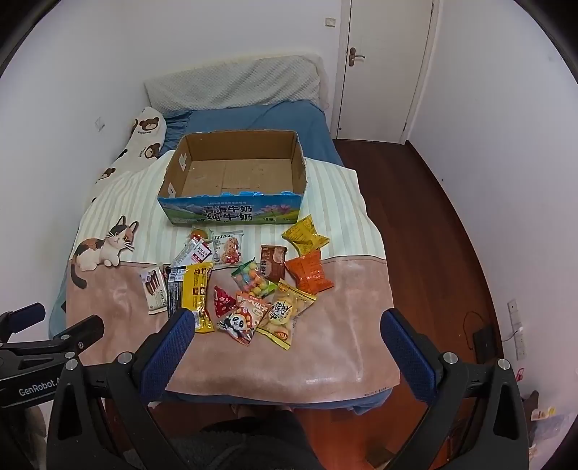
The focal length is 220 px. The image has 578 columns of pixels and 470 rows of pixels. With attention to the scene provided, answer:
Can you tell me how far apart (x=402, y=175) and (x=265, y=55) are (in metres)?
1.60

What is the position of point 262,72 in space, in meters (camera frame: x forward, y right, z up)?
(1.389, -0.177, 1.337)

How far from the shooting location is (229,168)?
63.2 centimetres

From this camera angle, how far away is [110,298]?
0.47 metres

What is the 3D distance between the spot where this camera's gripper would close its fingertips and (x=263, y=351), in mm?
372

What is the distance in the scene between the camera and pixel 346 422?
87.9 cm

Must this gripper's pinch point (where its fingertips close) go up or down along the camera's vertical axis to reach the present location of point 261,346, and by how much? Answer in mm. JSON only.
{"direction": "down", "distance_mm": 185}

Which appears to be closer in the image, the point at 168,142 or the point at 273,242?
the point at 273,242

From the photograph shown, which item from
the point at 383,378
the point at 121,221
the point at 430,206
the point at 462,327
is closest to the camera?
the point at 383,378

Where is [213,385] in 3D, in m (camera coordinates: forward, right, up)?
(0.401, -0.156, -0.309)

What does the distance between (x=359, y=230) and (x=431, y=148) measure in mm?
1822

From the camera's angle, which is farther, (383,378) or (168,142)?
(168,142)

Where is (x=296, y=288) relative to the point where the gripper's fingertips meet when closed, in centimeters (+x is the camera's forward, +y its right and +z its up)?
(37.5, 2.5, -6.6)

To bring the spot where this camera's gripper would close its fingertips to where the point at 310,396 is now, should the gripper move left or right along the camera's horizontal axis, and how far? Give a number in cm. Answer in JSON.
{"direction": "right", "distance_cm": 5.2}

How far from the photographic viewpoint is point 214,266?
1.737 ft

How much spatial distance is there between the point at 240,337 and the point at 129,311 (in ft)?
1.01

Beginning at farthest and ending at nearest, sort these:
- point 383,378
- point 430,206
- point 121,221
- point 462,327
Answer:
point 430,206, point 462,327, point 121,221, point 383,378

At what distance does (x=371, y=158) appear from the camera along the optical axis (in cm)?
193.2

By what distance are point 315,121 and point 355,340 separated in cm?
148.8

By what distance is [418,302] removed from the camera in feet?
4.04

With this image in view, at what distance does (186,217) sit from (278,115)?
131.7 centimetres

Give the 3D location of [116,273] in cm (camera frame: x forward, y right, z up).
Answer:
(49.4, -46.9, -8.3)

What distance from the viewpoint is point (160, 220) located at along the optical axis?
1.852ft

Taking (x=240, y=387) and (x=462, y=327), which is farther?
(x=462, y=327)

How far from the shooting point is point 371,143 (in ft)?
6.80

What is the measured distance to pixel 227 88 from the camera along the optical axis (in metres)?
1.45

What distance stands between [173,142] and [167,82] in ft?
2.03
